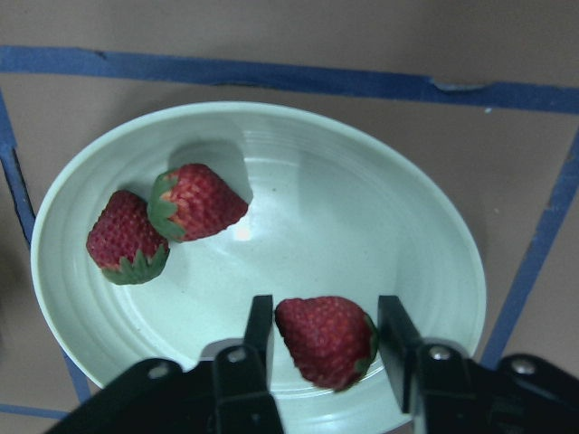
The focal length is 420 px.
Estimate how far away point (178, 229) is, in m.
0.157
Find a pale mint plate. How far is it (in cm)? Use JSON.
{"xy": [345, 221], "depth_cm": 17.8}
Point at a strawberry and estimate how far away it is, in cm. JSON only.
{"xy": [330, 336], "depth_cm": 13.0}
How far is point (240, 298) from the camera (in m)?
0.207
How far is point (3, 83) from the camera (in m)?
0.166
